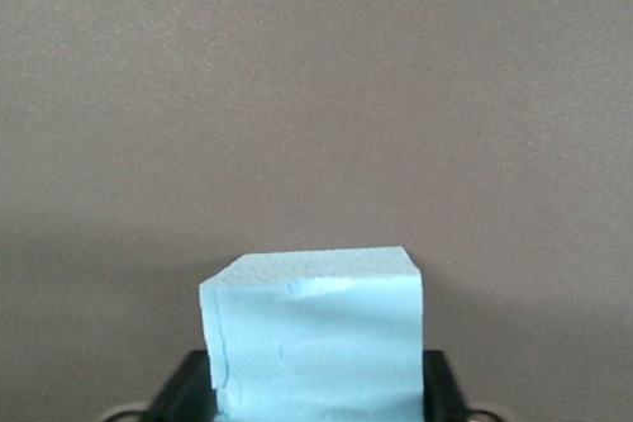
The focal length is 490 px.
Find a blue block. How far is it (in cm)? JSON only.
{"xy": [314, 332], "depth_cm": 13.2}
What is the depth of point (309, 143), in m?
0.181
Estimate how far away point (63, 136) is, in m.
0.178
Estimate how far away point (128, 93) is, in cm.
17.8
